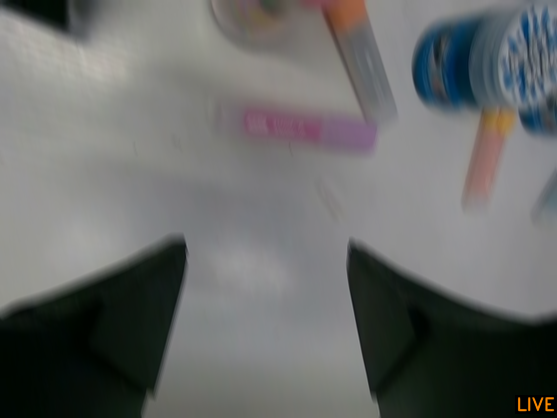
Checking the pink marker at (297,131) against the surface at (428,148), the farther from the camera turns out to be the surface at (428,148).
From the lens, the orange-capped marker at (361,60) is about 227 millimeters away.
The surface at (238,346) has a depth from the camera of 279 millimeters.
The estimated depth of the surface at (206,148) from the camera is 222 millimeters.
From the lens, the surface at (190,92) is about 208 millimeters away.
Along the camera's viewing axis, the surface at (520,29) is 194 millimeters out.
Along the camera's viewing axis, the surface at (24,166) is 190 millimeters out.
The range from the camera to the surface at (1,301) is 207 millimeters.
